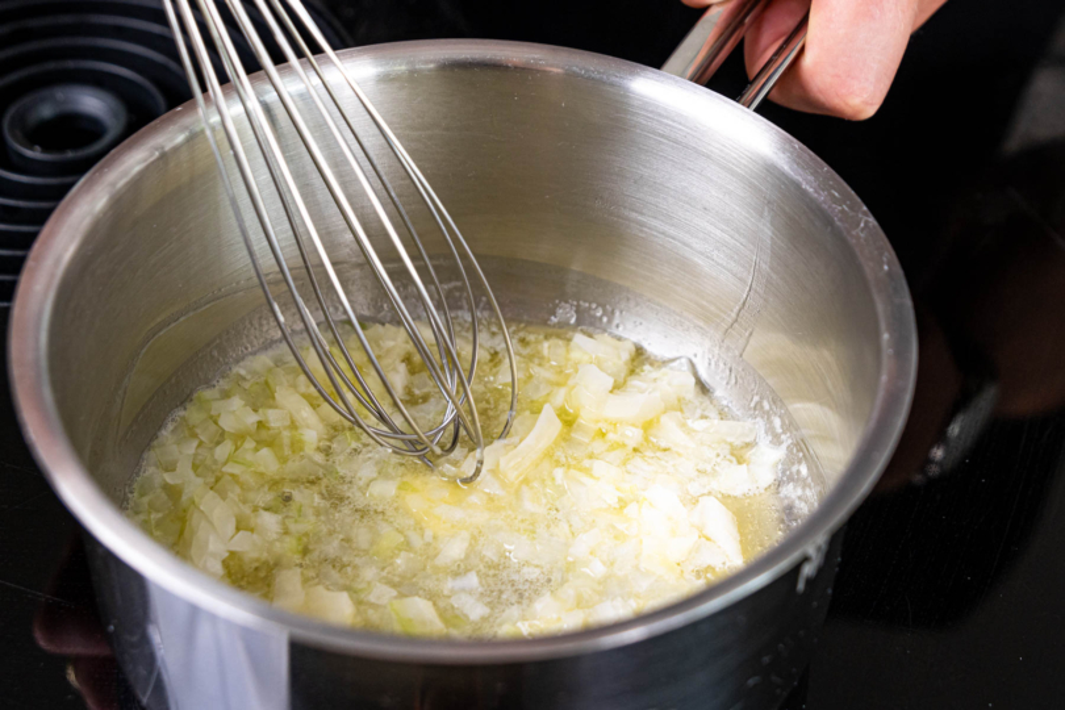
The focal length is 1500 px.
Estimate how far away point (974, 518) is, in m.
0.270
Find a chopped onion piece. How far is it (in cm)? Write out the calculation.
Position in the image: (531, 445)
Opposite edges: (506, 477), (555, 416)
Size in the image = √((555 - 506)² + (477 - 416)²) = 78 px
Actual size ≈ 1.5 cm
Depth = focal length × actual size / size in the image = 1500 × 1.5 / 78 = 28.8 cm
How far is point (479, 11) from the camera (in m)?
0.352
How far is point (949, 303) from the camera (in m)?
0.304
